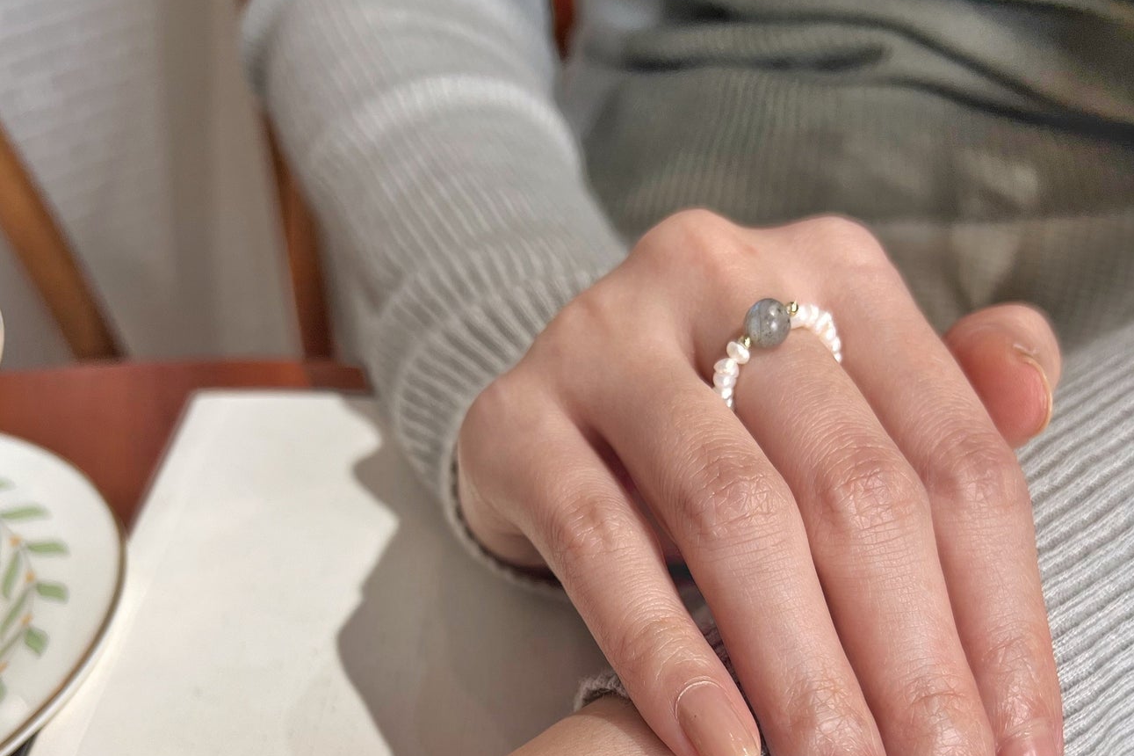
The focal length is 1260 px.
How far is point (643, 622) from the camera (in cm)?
17.0
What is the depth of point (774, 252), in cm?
20.5
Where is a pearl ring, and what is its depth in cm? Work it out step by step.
Location: (770, 336)
Endpoints: (715, 369), (827, 309)
Size in the image = √((827 - 715)² + (369 - 309)²) = 127 px
Actual size ≈ 1.9 cm
Distance = focal length × actual size / size in the image = 1260 × 1.9 / 127 = 18.9 cm
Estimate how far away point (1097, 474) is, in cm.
19.0
